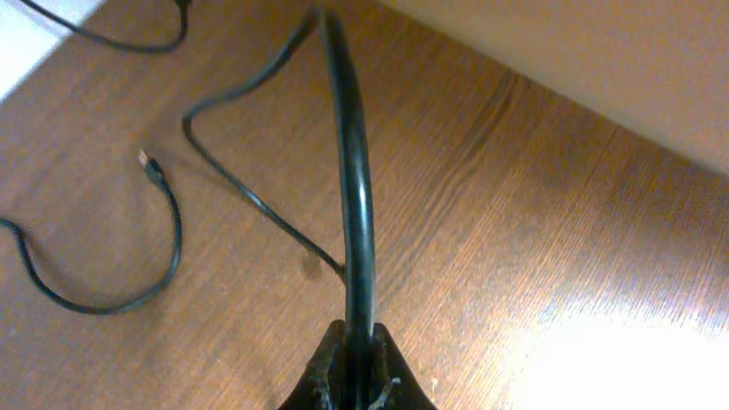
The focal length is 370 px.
Is the camera more than 20 cm away from the plug seen at (149, 167)?
yes
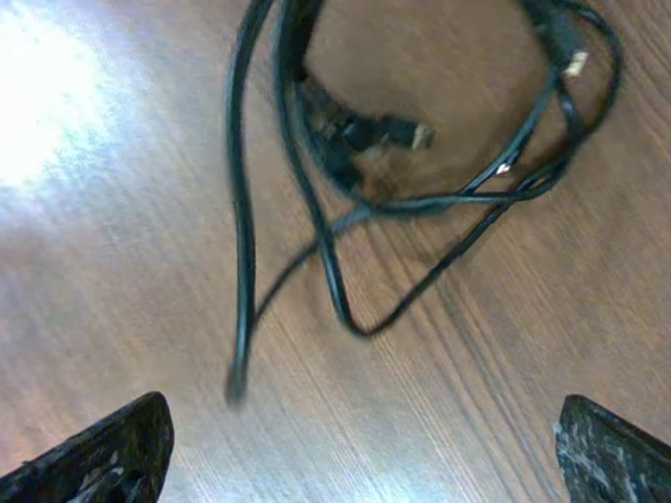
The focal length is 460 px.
Is the camera more than 10 cm away from point (619, 436)?
no
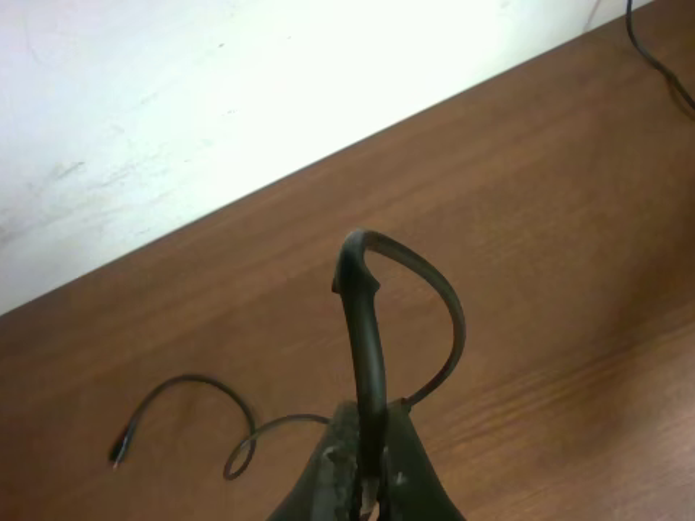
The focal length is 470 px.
Is the camera more than 40 cm away from the small plug seen at (118, 456)?
yes
